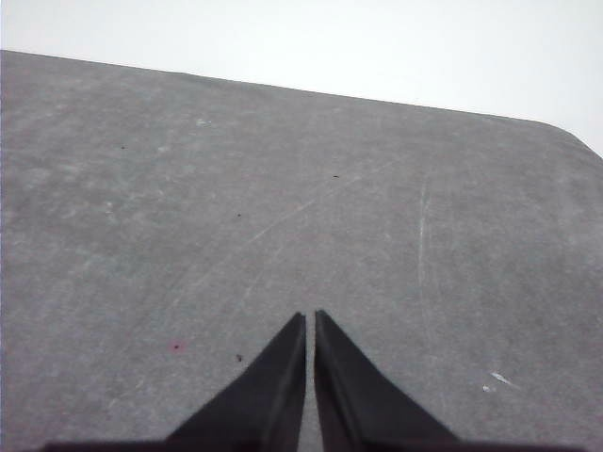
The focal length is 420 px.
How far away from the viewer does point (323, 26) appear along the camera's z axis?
64.0 centimetres

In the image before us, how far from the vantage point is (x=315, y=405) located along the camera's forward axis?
0.750ft

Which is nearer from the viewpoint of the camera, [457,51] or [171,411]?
[171,411]

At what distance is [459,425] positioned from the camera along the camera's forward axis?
0.229m

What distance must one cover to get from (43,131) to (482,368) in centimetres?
47.3

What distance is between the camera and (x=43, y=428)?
0.657ft

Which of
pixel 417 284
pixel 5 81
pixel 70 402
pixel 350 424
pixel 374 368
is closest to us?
pixel 350 424

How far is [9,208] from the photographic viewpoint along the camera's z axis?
337 millimetres

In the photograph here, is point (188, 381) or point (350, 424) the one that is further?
point (188, 381)

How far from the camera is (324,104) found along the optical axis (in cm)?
64.6

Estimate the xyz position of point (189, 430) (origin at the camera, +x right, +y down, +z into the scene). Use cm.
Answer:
(-1.9, 3.3, 6.9)

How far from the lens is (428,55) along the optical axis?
0.654 meters

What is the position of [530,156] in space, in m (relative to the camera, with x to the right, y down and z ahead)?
(0.295, -0.091, 0.572)

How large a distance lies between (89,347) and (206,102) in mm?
428

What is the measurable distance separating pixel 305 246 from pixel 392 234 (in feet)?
0.270

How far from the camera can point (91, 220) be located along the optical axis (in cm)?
33.7

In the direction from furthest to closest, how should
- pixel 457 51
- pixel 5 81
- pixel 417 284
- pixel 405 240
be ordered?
pixel 457 51
pixel 5 81
pixel 405 240
pixel 417 284

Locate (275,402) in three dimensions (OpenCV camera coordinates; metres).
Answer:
(-0.006, 0.032, 0.077)

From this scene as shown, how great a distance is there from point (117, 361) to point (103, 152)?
0.269m

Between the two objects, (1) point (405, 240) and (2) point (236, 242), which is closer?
(2) point (236, 242)

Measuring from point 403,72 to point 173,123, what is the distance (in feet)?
1.198

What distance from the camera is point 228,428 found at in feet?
0.228

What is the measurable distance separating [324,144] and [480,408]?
0.354m
